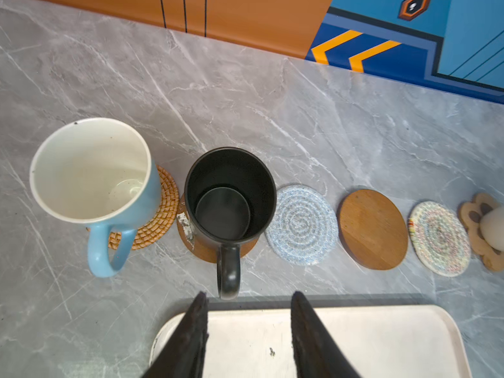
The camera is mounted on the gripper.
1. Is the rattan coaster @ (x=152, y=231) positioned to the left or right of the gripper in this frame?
left
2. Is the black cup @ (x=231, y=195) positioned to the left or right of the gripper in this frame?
left
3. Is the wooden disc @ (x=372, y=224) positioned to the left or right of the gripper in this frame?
right
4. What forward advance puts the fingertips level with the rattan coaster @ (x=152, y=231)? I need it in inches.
5.8 inches
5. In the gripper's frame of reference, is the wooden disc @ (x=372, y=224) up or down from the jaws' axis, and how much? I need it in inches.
4.1 inches down
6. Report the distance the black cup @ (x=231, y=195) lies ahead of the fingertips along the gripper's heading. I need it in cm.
18.4 centimetres
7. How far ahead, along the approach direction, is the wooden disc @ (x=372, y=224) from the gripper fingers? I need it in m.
0.190 metres
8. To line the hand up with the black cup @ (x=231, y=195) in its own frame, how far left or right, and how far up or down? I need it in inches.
0.9 inches left, 2.1 inches down
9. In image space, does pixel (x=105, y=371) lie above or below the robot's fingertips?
below
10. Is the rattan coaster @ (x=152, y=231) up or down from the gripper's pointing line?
down
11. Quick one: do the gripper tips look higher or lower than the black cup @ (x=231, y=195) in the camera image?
lower
